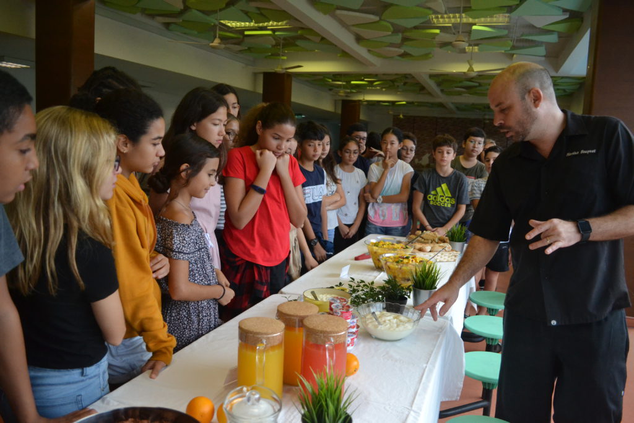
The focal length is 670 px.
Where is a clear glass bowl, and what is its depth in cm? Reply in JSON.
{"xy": [389, 319], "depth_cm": 218.5}
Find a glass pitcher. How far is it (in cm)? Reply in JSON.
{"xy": [293, 335], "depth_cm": 178.5}
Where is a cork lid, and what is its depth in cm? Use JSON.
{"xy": [325, 328], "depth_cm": 168.1}
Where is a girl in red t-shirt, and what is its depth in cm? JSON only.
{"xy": [260, 205], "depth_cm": 290.0}
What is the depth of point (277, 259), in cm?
291.8
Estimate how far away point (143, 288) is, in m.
1.912
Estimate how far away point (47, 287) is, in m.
1.688
